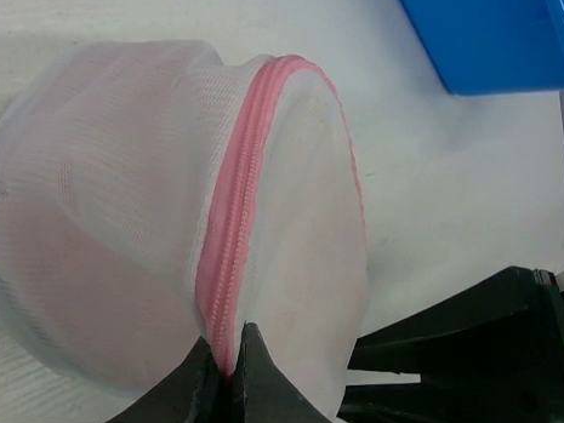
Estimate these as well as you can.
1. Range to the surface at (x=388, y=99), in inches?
About 16.1 in
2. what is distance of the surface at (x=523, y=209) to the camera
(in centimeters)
About 56.7 cm
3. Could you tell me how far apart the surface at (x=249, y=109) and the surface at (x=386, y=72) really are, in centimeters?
About 31.8 cm
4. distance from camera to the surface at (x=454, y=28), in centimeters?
About 40.2 cm
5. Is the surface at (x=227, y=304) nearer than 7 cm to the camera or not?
Nope
